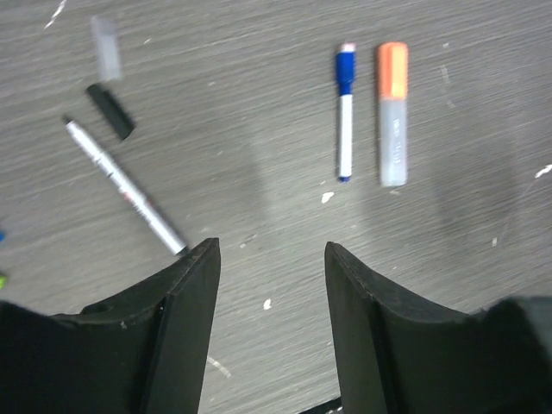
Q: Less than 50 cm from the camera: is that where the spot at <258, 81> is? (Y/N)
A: Y.
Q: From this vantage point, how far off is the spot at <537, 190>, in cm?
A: 33.7
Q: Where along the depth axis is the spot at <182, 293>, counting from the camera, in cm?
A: 8.6
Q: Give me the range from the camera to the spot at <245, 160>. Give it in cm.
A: 27.3
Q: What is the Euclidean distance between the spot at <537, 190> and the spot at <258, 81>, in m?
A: 0.298
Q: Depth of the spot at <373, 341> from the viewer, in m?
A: 0.069
